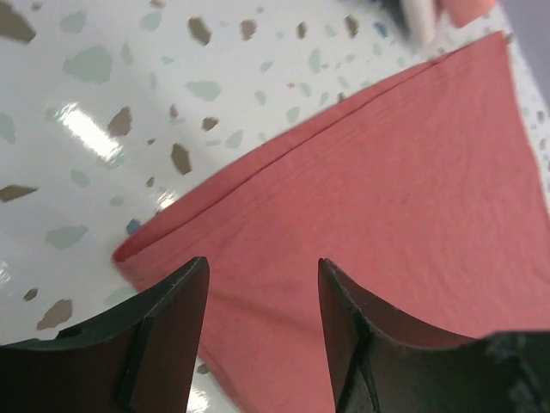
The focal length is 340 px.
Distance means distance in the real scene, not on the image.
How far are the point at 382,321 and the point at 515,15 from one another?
0.556 metres

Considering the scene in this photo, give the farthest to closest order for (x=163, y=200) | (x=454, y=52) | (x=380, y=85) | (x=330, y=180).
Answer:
(x=454, y=52) → (x=380, y=85) → (x=330, y=180) → (x=163, y=200)

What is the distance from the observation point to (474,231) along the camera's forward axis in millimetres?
400

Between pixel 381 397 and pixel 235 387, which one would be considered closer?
pixel 381 397

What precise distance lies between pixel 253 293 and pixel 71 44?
0.199 m

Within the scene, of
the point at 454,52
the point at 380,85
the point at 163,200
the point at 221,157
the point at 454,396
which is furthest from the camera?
the point at 454,52

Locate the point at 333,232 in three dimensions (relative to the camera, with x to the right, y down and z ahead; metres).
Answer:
(0.046, 0.020, 0.291)

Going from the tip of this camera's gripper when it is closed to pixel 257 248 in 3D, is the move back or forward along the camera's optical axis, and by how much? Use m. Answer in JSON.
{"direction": "forward", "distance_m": 0.105}

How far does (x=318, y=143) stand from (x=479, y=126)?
0.248 metres

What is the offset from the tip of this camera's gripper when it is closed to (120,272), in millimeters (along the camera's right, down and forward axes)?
(-91, 15, 59)

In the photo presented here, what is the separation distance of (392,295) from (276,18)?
0.883ft

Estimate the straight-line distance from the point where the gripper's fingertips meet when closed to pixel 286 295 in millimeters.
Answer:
126

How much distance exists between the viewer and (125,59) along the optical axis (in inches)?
8.25

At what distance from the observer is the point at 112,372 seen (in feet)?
0.201

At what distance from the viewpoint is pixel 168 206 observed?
222 millimetres

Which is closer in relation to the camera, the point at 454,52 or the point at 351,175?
the point at 351,175

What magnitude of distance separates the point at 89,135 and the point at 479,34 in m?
0.453

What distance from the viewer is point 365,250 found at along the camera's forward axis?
31.0 centimetres

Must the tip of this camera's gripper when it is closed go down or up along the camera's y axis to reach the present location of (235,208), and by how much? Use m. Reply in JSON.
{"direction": "up", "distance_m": 0.025}

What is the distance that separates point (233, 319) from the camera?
0.800 ft

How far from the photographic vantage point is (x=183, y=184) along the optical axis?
0.227 m

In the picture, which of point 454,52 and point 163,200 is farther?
point 454,52

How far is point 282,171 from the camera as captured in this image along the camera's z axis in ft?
0.869

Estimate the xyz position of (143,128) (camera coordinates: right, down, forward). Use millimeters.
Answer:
(-88, -52, 214)

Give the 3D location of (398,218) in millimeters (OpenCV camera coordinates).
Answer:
(117, 10, 332)

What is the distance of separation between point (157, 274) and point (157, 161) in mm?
74

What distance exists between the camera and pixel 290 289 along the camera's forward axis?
0.879 feet
